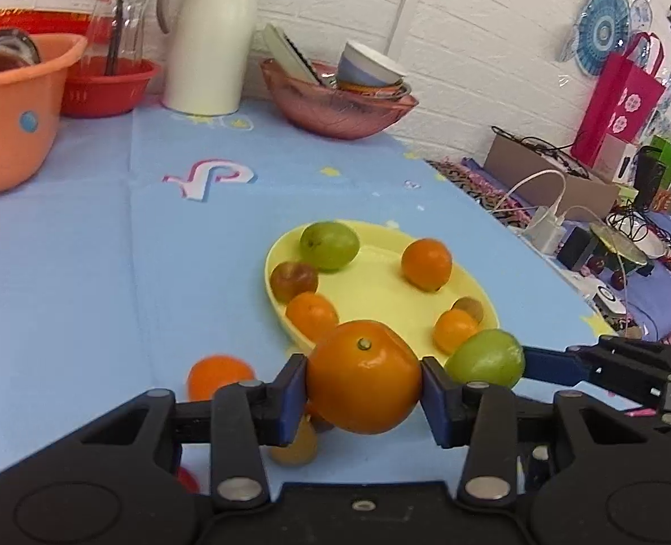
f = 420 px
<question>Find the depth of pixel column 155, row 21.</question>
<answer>~53.5 cm</answer>
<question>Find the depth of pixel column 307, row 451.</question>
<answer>~19.1 cm</answer>
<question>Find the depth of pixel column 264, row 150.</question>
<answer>~51.4 cm</answer>
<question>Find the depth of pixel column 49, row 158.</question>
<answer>~36.4 cm</answer>
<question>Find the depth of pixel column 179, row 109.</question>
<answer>~56.3 cm</answer>
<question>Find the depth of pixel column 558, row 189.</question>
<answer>~83.3 cm</answer>
